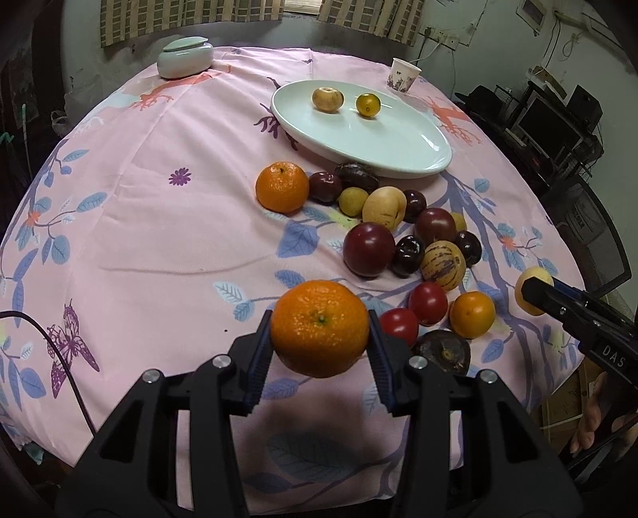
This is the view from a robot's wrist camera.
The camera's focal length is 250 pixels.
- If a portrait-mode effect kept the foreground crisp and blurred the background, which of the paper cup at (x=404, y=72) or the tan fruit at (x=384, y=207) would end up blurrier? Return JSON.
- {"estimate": "the paper cup"}
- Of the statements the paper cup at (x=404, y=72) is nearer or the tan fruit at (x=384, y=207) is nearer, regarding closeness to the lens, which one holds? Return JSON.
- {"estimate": "the tan fruit is nearer"}
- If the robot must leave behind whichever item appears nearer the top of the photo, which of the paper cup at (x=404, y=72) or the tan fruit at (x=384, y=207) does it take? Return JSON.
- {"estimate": "the tan fruit"}
